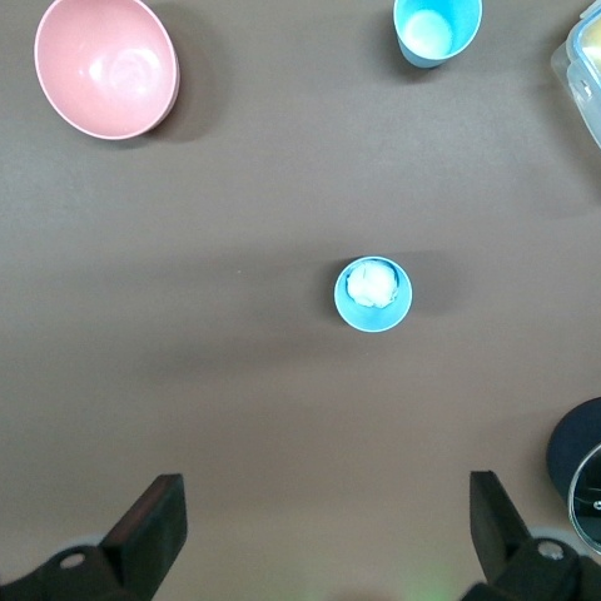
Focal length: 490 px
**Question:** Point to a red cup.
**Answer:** can't see any red cup

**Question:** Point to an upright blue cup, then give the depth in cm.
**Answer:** (373,294), 54.7 centimeters

